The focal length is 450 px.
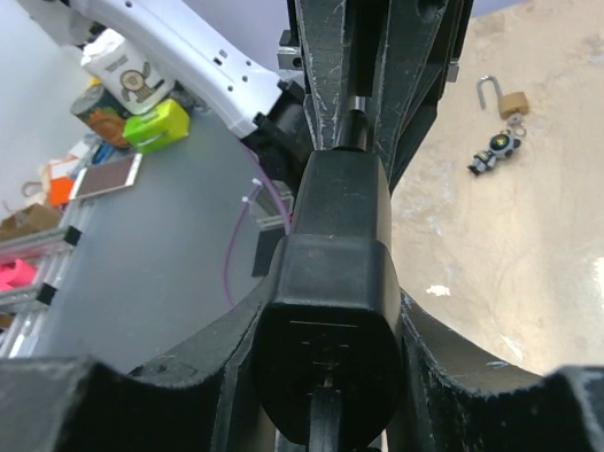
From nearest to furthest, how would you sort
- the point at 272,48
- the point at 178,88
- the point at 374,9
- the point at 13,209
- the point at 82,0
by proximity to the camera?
the point at 374,9
the point at 82,0
the point at 272,48
the point at 178,88
the point at 13,209

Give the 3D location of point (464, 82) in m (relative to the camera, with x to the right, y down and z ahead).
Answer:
(0.209, -0.186, 0.567)

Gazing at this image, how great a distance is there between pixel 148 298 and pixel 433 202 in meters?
0.397

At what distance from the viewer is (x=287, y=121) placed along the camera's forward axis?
46.3 centimetres

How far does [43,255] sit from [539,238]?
79.0 cm

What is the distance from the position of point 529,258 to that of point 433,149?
184 millimetres

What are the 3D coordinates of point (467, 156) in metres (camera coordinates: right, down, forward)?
(0.189, -0.079, 0.503)

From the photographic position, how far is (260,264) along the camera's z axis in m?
0.559

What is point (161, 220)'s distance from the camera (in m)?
0.711

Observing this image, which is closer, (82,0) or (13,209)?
(82,0)

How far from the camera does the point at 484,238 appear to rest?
17.33 inches

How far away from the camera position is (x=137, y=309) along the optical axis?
62.8 centimetres

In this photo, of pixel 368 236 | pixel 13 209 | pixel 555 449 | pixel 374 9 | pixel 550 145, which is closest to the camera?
pixel 555 449

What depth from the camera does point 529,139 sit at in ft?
1.558

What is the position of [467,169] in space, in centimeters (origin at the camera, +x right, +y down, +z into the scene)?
(18.6, -6.4, 49.4)

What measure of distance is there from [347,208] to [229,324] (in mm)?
34

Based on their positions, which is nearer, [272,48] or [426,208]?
[426,208]

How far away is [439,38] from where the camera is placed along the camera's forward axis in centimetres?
15.6

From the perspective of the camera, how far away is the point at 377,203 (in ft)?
0.324

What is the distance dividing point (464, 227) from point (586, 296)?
0.433 feet

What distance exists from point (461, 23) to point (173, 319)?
0.510 metres

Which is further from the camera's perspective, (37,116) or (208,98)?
(37,116)

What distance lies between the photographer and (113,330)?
626 millimetres
